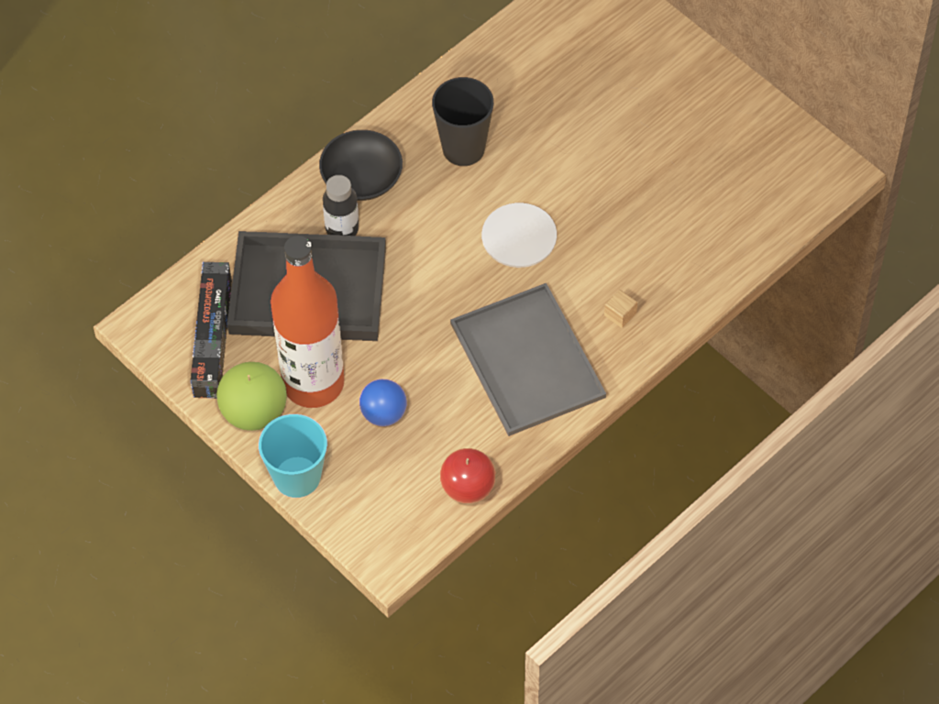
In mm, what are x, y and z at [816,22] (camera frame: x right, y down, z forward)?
(427, -405, 3367)

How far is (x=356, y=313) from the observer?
11.057 feet

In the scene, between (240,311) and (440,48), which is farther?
(440,48)

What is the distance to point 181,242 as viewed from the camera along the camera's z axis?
4279 millimetres

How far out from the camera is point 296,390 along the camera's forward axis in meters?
3.278

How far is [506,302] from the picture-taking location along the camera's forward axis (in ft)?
11.062

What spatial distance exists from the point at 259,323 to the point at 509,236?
13.19 inches

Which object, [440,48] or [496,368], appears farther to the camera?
[440,48]

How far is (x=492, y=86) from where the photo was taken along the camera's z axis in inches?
139.60

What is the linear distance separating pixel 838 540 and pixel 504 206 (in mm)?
590

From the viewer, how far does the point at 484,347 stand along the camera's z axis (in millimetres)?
3343

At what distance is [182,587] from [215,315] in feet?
2.517

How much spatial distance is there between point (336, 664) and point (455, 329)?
2.482 ft

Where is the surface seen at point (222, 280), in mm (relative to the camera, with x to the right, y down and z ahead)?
(-302, -88, 3348)

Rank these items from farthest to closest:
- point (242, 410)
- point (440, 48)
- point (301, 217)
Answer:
point (440, 48)
point (301, 217)
point (242, 410)

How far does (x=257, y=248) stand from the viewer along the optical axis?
11.217 ft

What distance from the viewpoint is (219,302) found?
333.2 cm
